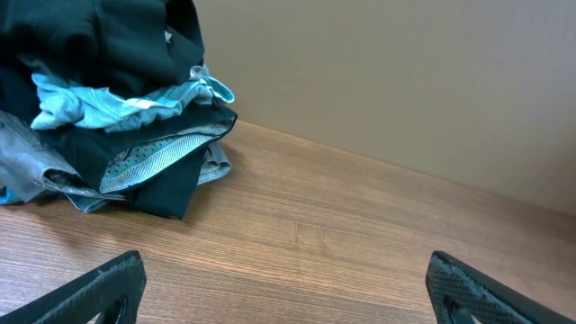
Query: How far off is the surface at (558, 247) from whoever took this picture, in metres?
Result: approx. 0.59m
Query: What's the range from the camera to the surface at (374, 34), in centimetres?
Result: approx. 53cm
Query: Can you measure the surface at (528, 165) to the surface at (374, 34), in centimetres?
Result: approx. 50cm
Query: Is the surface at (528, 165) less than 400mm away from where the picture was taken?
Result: no
